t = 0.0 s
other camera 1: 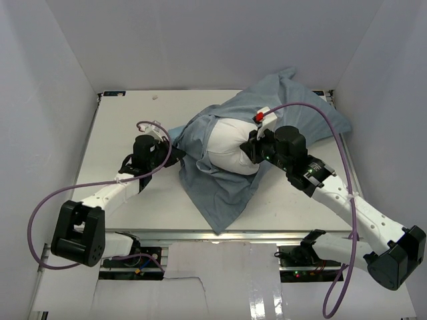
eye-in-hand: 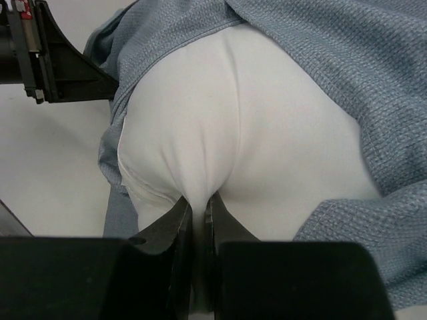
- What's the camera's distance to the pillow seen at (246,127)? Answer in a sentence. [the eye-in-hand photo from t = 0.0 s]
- Looking through the camera, the pillow seen at (246,127) is about 14.6 cm away.
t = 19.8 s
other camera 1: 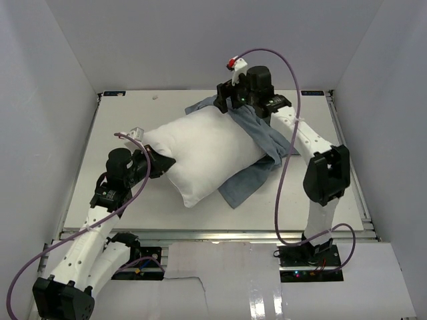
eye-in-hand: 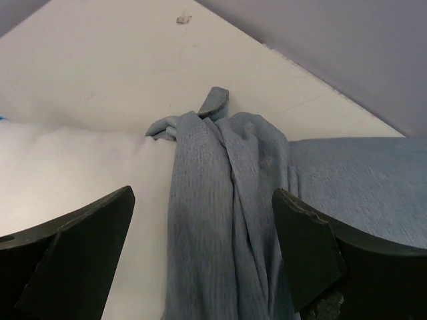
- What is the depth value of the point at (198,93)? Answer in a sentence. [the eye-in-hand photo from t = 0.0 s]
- The point at (198,93) is at a depth of 14.5 cm.
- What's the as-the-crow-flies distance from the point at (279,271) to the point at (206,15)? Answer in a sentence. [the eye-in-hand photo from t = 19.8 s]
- The real-world distance between the point at (279,271) and the point at (206,15) is approximately 48.3 cm.
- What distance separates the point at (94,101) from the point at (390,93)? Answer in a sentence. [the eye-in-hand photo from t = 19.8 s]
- In the real scene, the point at (94,101) and the point at (390,93) are separated by 46.2 cm, point to point.
